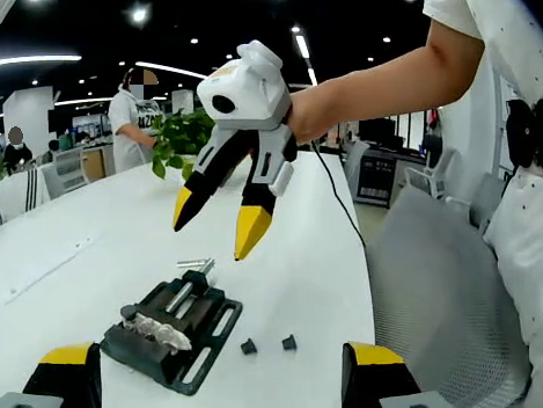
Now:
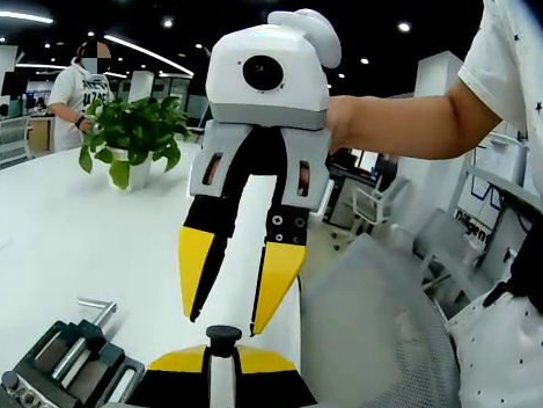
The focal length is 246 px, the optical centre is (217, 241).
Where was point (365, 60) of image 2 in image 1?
[387, 39]
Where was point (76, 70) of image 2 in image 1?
[127, 96]
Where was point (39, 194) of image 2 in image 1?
[118, 202]
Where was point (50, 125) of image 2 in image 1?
[103, 153]
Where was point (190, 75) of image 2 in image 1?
hidden
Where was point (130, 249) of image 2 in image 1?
[214, 230]
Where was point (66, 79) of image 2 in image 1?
[121, 104]
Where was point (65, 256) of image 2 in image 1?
[158, 241]
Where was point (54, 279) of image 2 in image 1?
[152, 257]
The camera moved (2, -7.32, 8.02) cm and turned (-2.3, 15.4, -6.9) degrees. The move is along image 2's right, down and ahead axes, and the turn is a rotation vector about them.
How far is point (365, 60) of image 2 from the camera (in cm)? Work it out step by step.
In image 1: (387, 39)
Lens distortion: too large to triangulate
Estimated depth ≈ 312.1 cm
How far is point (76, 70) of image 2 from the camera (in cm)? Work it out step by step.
In image 1: (127, 96)
Lens distortion: too large to triangulate
Estimated depth ≈ 103.7 cm
